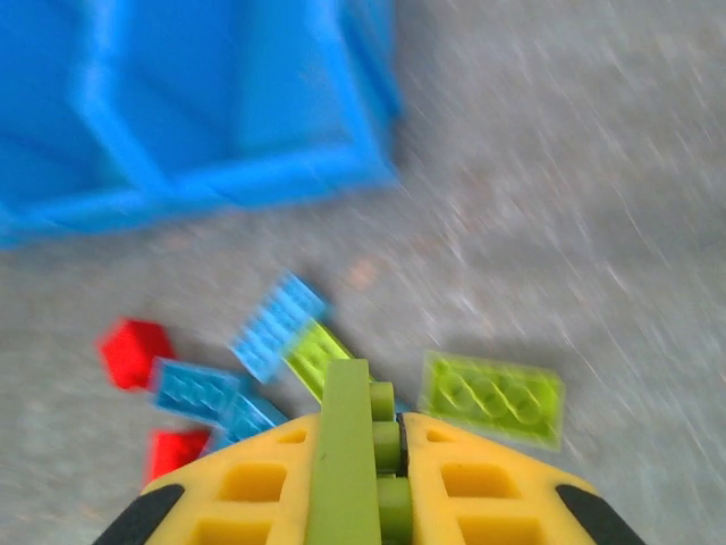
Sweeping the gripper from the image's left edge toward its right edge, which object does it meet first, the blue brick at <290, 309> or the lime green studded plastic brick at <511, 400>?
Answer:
The blue brick.
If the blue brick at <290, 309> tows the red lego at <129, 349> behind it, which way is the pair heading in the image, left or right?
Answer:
Right.
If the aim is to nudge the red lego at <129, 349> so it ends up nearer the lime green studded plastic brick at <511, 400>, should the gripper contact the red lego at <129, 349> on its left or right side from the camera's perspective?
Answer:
Left.
